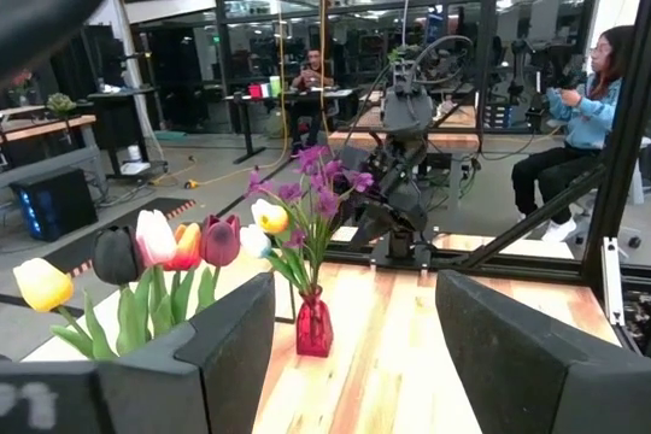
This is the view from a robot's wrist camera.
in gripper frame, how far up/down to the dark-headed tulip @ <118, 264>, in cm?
Down: 8 centimetres

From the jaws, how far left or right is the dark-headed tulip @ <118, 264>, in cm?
Left: 17 centimetres

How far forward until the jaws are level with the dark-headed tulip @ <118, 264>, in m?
0.17 metres

